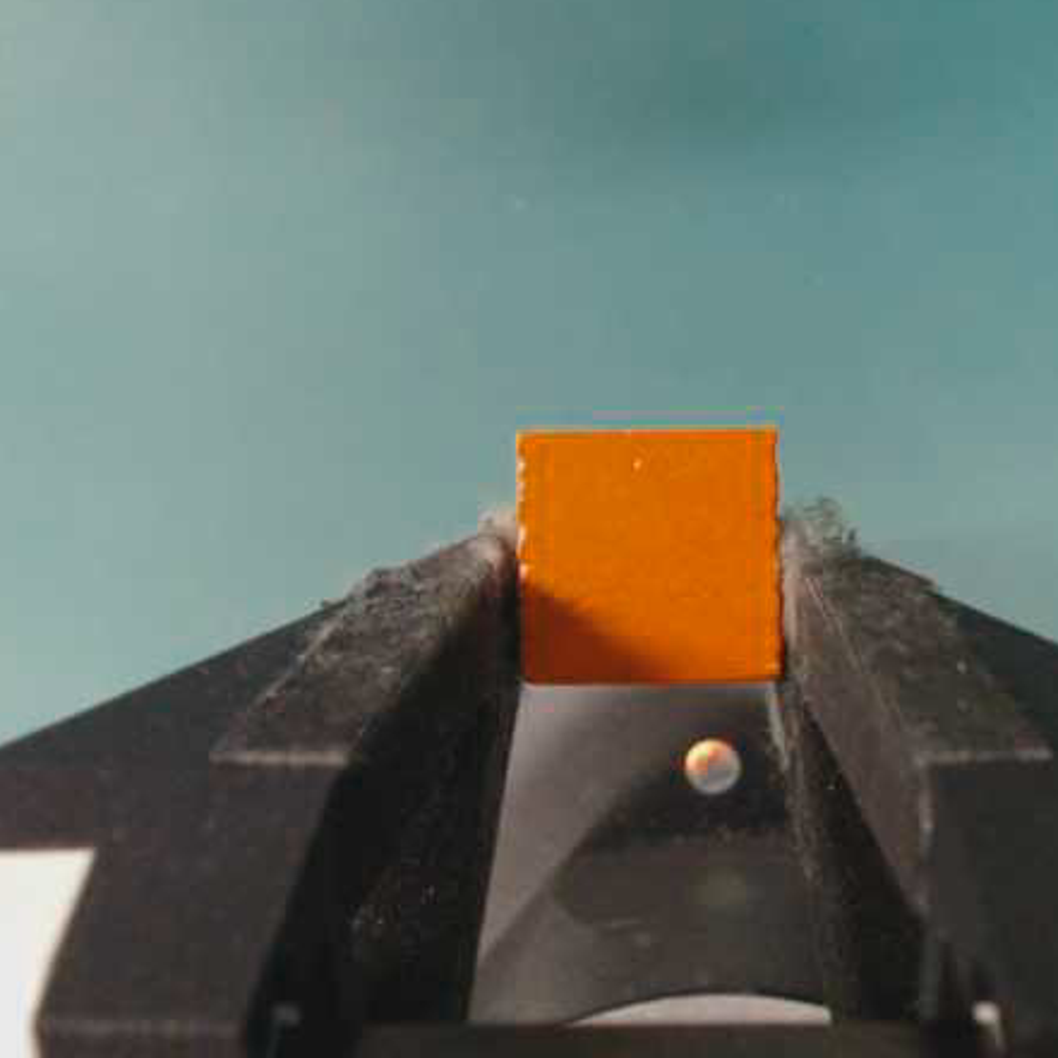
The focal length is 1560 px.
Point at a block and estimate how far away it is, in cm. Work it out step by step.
Location: (648, 536)
Edge pixels: (519, 559), (778, 553)
Apparent span = √((778 − 519)² + (559 − 553)²) = 259 px
True span ≈ 2.5 cm
Depth = focal length × true span ÷ apparent span = 1560 × 2.5 ÷ 259 = 15.1 cm
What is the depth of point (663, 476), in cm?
15.1
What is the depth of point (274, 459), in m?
0.324
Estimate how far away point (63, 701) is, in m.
0.327
